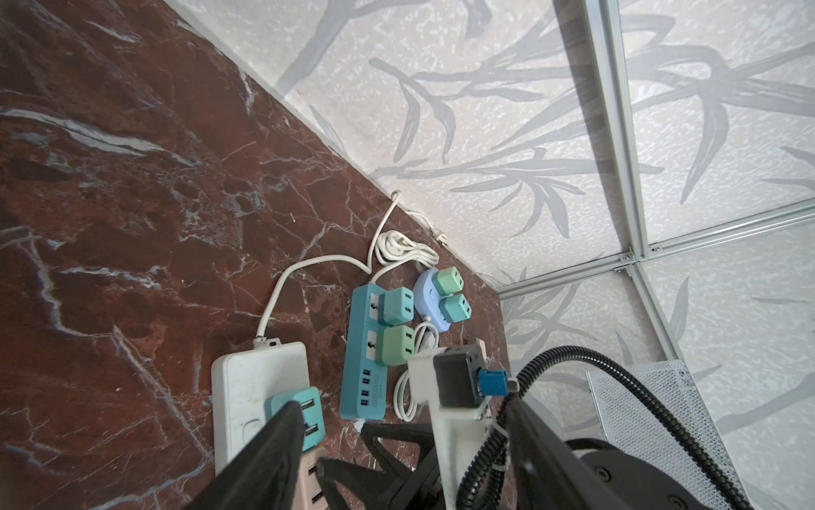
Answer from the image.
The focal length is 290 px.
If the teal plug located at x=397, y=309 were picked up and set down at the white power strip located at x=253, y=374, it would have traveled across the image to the left.
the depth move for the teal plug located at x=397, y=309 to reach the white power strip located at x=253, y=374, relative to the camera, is closer
